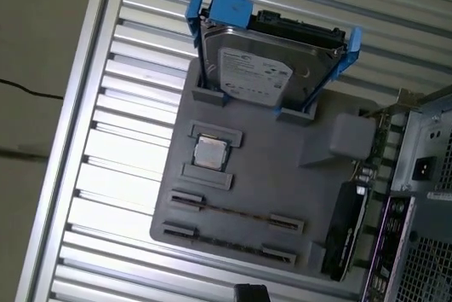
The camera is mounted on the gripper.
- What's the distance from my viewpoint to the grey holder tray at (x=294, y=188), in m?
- roughly 0.368 m
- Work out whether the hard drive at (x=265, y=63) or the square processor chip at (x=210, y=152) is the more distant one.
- the square processor chip
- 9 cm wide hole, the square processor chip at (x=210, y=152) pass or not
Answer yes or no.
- yes
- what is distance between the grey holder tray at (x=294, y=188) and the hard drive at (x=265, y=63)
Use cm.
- roughly 15.1 cm
